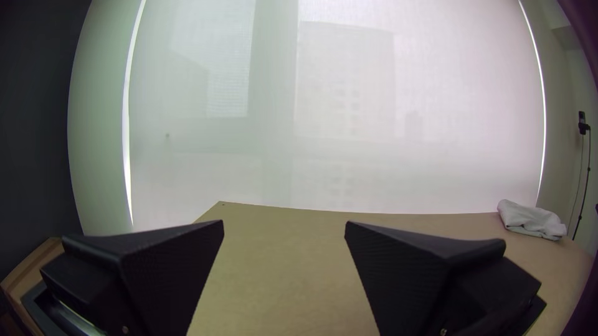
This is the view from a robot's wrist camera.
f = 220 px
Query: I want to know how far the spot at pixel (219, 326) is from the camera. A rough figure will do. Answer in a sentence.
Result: The depth is 19 cm.
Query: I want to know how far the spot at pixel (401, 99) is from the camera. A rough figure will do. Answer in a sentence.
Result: The depth is 51 cm.
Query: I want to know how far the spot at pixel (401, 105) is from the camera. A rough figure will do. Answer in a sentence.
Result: The depth is 52 cm.
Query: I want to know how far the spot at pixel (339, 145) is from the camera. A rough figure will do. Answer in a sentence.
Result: The depth is 56 cm.
